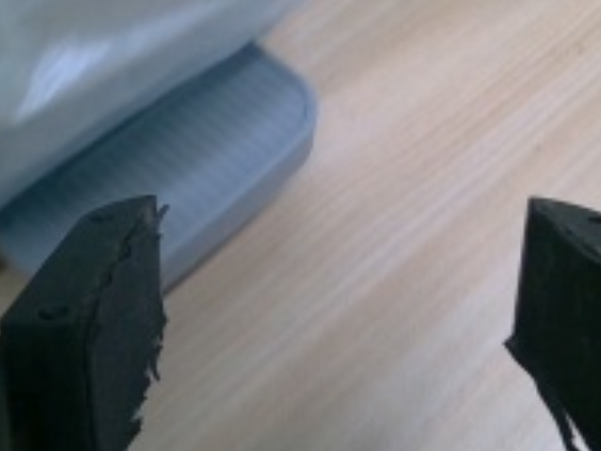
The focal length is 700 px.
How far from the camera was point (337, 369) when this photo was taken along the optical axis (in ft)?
0.487

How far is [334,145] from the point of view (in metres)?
0.179

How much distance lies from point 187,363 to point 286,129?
0.057 m

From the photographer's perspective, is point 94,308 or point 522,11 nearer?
point 94,308

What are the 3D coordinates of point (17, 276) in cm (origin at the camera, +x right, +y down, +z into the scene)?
(-6.1, 1.1, 14.8)

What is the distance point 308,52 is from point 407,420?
10.4cm

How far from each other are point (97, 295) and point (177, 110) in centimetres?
9.1

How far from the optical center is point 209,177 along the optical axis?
151mm

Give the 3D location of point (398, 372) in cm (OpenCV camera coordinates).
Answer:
(2.1, 3.1, 14.9)

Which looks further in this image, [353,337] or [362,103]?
[362,103]

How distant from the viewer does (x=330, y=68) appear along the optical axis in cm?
19.2

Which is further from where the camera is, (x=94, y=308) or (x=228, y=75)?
(x=228, y=75)

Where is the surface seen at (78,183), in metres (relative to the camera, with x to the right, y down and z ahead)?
(-0.047, -0.009, 0.144)

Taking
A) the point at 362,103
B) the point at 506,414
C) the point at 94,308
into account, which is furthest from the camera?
the point at 362,103

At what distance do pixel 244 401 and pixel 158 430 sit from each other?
1.8cm

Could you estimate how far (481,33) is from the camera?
0.681ft

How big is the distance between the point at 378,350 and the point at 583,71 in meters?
0.111

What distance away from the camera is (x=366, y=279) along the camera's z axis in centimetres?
16.0

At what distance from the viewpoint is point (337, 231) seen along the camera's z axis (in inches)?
6.52

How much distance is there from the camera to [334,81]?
190 mm

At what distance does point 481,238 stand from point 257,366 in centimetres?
6.4

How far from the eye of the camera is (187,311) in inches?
5.91

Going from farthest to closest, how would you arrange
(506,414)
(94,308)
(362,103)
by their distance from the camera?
(362,103)
(506,414)
(94,308)
